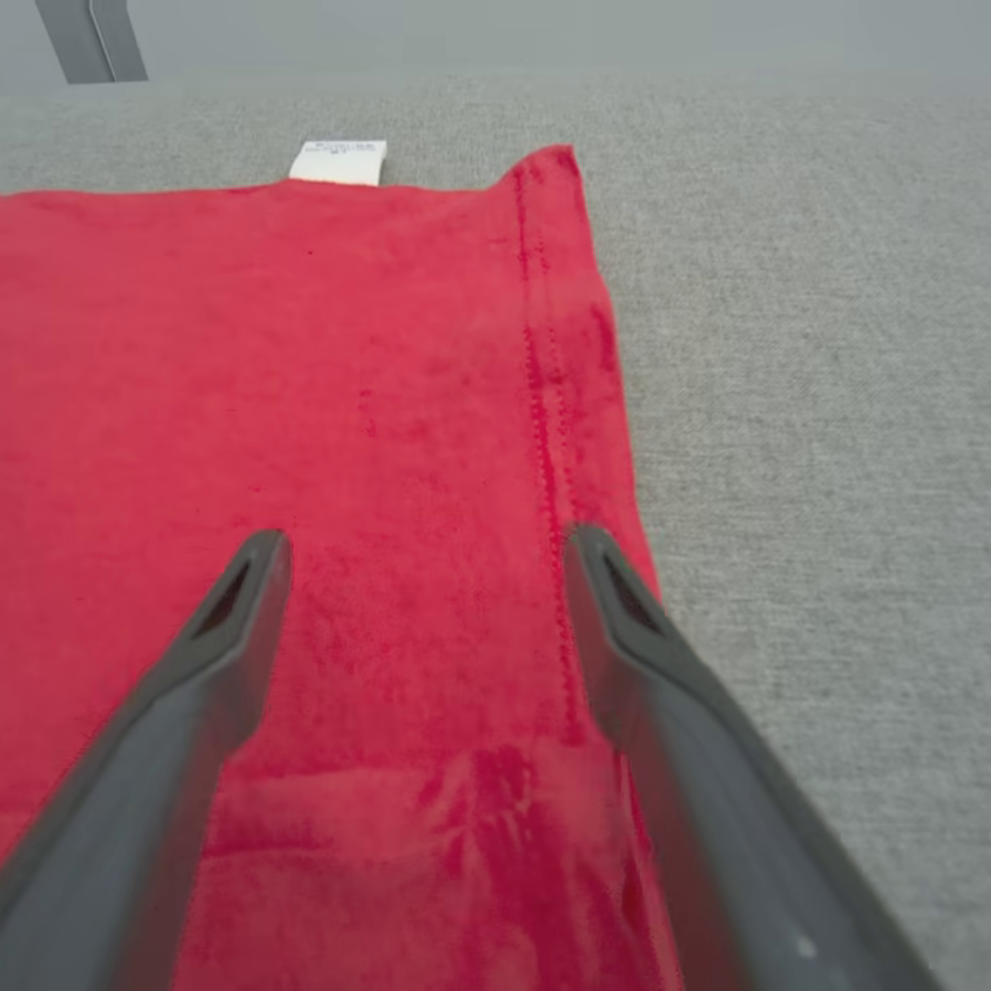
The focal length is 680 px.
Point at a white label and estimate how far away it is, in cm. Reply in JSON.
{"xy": [337, 160], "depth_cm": 20.5}
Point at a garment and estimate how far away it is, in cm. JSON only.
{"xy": [69, 343], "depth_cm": 15.9}
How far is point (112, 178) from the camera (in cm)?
21.9
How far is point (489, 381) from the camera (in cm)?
14.9
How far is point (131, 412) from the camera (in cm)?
14.6
